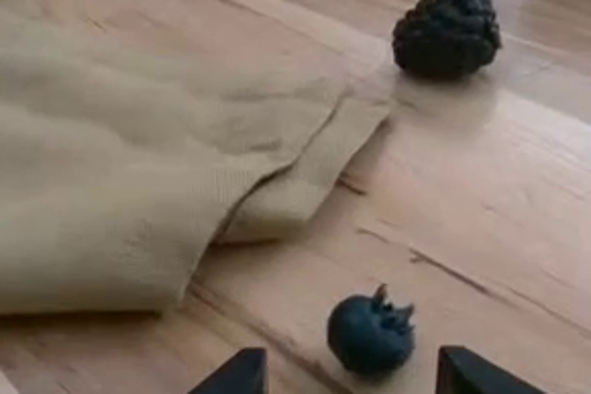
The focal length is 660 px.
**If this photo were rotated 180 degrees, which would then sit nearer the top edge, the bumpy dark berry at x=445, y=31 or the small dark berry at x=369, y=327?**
The small dark berry

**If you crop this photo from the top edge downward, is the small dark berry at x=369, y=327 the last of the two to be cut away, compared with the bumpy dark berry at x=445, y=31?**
Yes

